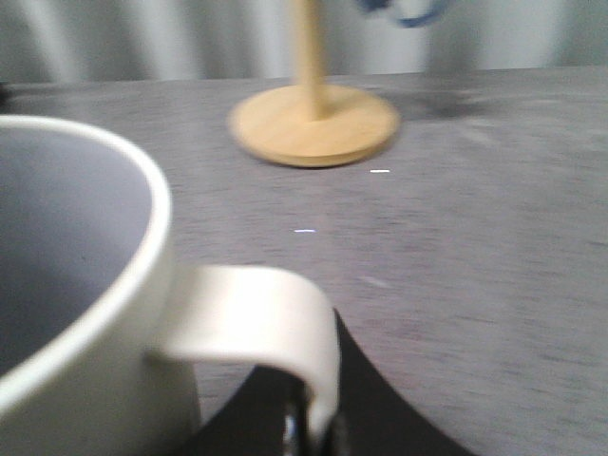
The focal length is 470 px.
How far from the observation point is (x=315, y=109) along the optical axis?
0.369m

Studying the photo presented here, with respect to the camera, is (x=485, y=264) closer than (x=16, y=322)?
No

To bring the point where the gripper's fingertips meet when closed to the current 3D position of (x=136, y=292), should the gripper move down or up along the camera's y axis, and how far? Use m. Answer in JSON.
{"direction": "up", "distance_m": 0.022}

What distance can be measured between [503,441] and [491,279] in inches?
3.39

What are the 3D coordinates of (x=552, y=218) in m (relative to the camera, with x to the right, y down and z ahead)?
(0.147, 0.001, 0.276)

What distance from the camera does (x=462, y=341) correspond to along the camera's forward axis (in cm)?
20.8

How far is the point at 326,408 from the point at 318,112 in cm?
31.8

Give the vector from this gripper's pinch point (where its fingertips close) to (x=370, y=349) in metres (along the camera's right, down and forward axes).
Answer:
(0.028, 0.026, 0.090)

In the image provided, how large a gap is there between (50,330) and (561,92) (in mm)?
448

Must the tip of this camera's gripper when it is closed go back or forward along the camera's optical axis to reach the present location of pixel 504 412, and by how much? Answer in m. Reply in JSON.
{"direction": "forward", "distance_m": 0.063}

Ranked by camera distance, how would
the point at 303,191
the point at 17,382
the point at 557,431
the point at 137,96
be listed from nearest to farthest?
the point at 17,382 → the point at 557,431 → the point at 303,191 → the point at 137,96

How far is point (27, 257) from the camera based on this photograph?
0.111 m

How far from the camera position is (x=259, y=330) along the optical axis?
0.071 meters

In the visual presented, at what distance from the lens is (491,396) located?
0.185m

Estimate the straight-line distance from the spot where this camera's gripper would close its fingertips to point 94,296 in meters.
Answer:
0.057

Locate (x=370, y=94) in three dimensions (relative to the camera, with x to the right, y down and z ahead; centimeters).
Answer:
(6.1, -10.7, 41.1)

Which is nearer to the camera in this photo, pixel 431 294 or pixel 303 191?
pixel 431 294

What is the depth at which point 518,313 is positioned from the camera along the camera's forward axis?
0.219 meters

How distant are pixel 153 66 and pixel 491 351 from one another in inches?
18.36

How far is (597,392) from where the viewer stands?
0.605 ft

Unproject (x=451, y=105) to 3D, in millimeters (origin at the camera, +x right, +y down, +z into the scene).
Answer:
(132, -97, 413)

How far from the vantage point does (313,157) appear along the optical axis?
0.329m

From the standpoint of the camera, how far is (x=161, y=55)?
0.516 metres

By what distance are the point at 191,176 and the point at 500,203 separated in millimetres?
208

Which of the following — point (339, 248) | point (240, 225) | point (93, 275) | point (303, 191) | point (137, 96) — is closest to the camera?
point (93, 275)

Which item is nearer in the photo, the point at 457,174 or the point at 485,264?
the point at 485,264

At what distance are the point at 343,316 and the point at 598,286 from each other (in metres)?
0.126
